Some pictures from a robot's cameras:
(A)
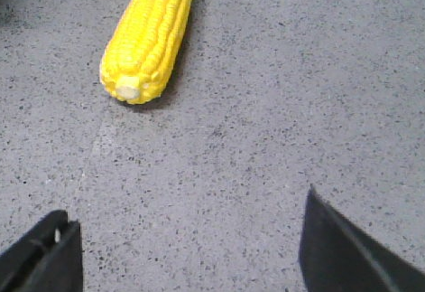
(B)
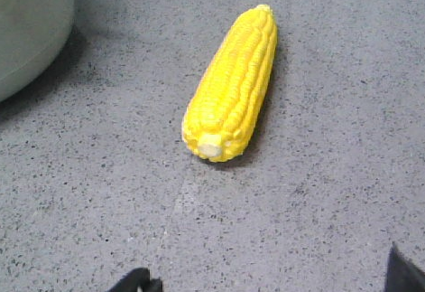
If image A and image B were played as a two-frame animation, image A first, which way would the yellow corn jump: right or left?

right

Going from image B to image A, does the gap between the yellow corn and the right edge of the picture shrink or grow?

grow

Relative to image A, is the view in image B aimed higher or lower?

higher

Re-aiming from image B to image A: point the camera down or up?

down

